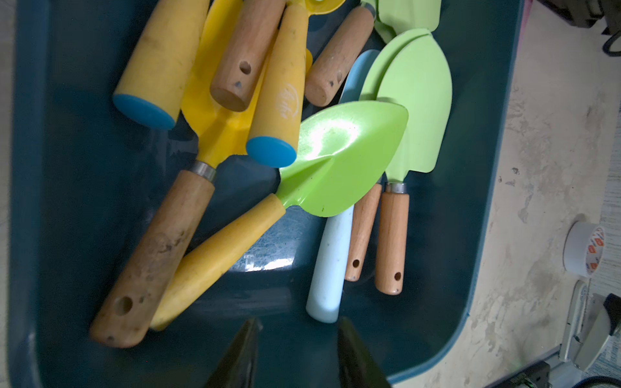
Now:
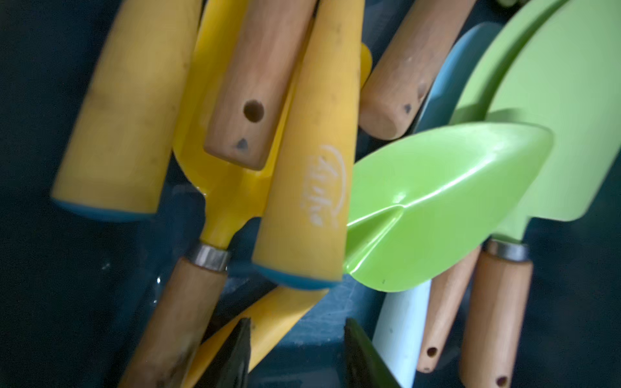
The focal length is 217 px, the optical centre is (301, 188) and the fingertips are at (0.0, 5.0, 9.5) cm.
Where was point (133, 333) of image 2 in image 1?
[131, 238]
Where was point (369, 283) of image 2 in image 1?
[313, 211]
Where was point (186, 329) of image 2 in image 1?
[188, 214]
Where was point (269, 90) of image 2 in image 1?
[254, 58]
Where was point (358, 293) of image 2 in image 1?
[306, 227]
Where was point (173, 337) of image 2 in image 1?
[178, 217]
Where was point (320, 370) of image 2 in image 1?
[277, 289]
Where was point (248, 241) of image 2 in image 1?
[227, 177]
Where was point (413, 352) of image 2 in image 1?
[343, 257]
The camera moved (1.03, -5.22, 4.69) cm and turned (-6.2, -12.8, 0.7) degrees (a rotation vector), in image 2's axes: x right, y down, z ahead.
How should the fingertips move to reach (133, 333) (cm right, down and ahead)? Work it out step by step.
Same point in image 1: (131, 238)
Lens distortion: small
Corrected for the turn = (131, 238) rotated by (6.2, 12.8, -0.7) degrees = (201, 210)
Shift in y = 210 - 333 = -123 px
Pixels from centre = 210 - 188 = 22 px
Depth = (focal length · move down - pixels from centre · move ahead) / shift = (217 · (-5.22) - 22 · 4.69) / (-123) = (-1132.74 - 103.18) / (-123) = -1235.92 / (-123) = 10.0 cm
Right of the camera ≈ -7.7 cm
Down from the camera ≈ 6.3 cm
Offset = (right, down, depth) - fingertips = (-7.7, 6.3, 10.0) - (0.0, 5.0, 9.5) = (-7.7, 1.3, 0.5) cm
Between the fingers? no
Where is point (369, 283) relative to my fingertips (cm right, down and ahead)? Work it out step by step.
Same point in image 1: (313, 211)
Lens distortion: small
Corrected for the turn = (313, 211) rotated by (6.2, 12.8, -0.7) degrees = (363, 187)
Shift in y = 187 - 283 = -96 px
Pixels from centre = 187 - 188 = -1 px
Depth = (focal length · move down - pixels from centre · move ahead) / shift = (217 · (-5.22) - (-1) · 4.69) / (-96) = (-1132.74 - (-4.69)) / (-96) = -1128.05 / (-96) = 11.8 cm
Right of the camera ≈ 3.8 cm
Down from the camera ≈ 4.8 cm
Offset = (right, down, depth) - fingertips = (3.8, 4.8, 11.8) - (0.0, 5.0, 9.5) = (3.8, -0.2, 2.3) cm
Between the fingers? no
